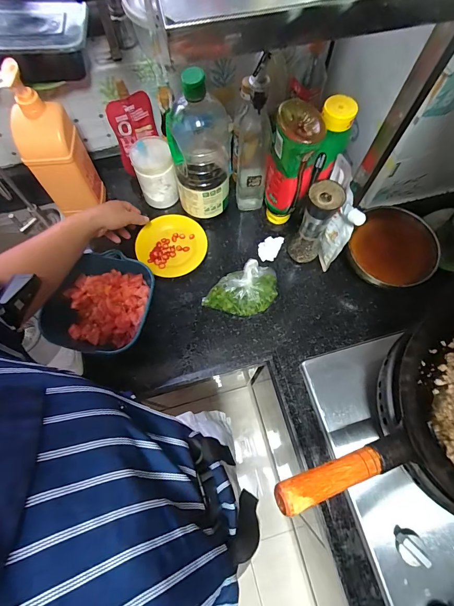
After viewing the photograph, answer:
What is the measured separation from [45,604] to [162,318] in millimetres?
474

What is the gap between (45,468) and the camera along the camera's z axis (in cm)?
21.3

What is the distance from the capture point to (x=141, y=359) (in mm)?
596

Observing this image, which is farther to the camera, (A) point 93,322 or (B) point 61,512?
(A) point 93,322

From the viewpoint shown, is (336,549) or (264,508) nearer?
(336,549)

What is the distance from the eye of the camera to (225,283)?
60.4cm

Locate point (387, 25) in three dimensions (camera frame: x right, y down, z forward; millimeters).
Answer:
(147, -253, 291)

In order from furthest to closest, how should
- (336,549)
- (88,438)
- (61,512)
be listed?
(336,549)
(88,438)
(61,512)

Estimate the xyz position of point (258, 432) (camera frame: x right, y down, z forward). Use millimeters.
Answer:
(125, 520, 1281)

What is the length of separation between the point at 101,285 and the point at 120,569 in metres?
0.47

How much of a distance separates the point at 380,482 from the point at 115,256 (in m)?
0.87

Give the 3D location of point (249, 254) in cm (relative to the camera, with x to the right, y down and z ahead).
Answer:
(4.8, -10.5, 68.5)

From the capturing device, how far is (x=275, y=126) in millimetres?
500

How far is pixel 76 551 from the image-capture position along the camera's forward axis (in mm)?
194

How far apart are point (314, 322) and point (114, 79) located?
0.59m

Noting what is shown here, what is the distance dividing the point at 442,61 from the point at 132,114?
512 millimetres

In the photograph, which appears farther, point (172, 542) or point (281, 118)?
point (281, 118)

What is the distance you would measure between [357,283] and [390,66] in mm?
373

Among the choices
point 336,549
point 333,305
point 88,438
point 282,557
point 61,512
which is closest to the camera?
point 61,512

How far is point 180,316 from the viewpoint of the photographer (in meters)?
0.63

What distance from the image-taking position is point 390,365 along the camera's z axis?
49.3 cm

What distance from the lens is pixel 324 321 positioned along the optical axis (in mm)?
629

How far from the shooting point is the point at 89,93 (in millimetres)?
608
